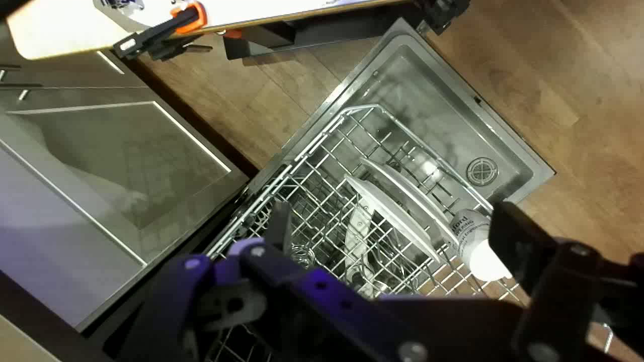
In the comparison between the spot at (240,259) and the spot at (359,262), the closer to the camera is the spot at (240,259).
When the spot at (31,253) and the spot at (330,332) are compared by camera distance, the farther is the spot at (31,253).
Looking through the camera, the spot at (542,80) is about 1144 millimetres away.
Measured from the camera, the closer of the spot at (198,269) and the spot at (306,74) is the spot at (198,269).
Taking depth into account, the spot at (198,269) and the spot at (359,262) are 638 millimetres apart.
